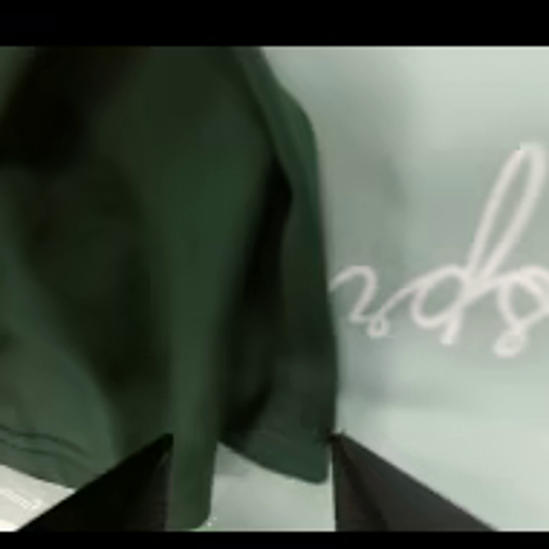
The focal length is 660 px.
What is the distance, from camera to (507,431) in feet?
0.554

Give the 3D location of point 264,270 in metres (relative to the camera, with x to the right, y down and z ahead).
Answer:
(-0.003, -0.001, 0.177)

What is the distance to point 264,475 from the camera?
0.221m

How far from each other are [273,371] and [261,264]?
0.036 meters

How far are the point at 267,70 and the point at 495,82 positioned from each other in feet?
0.158

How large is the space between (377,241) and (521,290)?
3.4 centimetres

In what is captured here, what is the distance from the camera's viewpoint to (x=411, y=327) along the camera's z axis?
0.167 metres

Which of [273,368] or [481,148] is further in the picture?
[273,368]

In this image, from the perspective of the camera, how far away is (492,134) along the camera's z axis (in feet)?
0.450

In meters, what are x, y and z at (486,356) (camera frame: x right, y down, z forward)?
(0.051, 0.020, 0.161)

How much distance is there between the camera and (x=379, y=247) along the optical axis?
160mm

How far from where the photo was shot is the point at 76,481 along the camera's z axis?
0.259 metres

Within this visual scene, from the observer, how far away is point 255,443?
21.1cm

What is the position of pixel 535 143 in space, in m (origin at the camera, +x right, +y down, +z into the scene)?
(0.051, -0.026, 0.134)

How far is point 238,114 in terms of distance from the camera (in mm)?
157

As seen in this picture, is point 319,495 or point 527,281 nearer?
point 527,281

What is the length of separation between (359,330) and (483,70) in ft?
0.231

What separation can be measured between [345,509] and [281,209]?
0.270 feet

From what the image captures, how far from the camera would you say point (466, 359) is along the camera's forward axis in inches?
6.47

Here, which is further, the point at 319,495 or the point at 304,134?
the point at 319,495

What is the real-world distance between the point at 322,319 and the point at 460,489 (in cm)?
6.3
